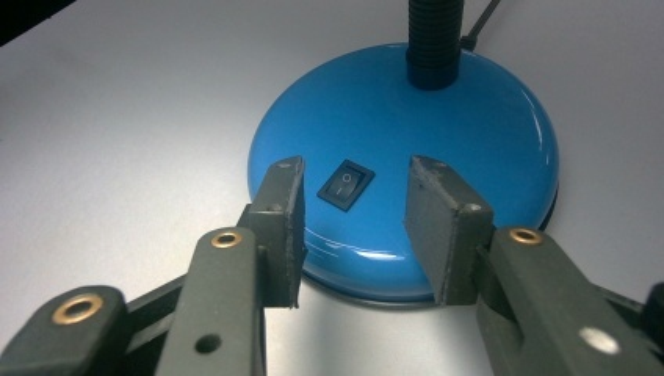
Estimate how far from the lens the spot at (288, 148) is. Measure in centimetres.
15.6 cm
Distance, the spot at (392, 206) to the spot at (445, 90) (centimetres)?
6.5 cm
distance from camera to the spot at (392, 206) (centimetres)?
13.1 cm
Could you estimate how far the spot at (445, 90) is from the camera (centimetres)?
15.7 cm
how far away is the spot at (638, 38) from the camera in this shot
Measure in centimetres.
18.5 cm
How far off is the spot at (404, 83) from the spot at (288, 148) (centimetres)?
6.4 cm
